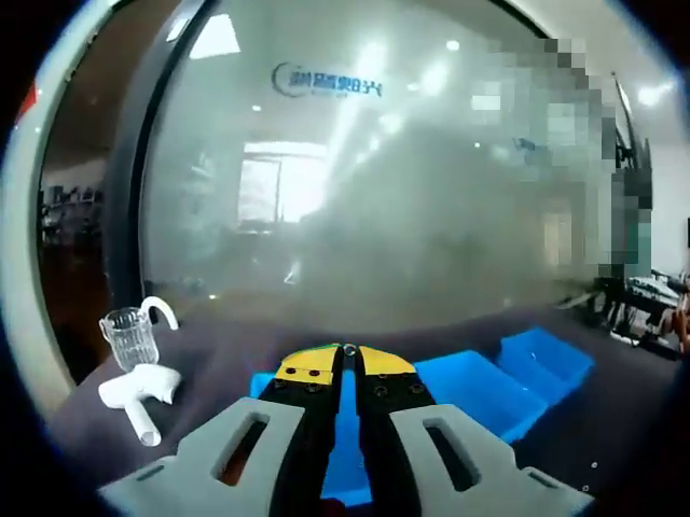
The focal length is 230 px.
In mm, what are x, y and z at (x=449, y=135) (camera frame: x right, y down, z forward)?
(228, -274, 453)

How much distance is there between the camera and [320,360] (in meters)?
0.091

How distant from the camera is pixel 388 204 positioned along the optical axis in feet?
1.500

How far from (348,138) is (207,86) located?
39.1cm

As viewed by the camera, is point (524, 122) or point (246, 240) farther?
point (524, 122)

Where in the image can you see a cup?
(129,336)

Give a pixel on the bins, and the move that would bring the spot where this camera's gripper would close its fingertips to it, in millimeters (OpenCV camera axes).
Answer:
[492, 382], offset (197, 131, 110)

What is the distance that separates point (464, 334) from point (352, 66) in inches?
26.81

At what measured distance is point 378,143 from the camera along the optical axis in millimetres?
437

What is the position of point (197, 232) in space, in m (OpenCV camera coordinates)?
(-0.329, -0.042, 0.409)

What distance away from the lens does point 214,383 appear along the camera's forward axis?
237mm

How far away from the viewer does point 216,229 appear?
16.37 inches

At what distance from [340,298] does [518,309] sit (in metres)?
0.570

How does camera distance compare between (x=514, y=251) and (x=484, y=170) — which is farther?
(x=514, y=251)

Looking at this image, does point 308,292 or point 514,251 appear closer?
point 308,292

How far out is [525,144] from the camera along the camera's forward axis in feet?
1.620

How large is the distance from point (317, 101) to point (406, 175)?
9.84 inches

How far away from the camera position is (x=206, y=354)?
29.9cm

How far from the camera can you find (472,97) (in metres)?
0.445
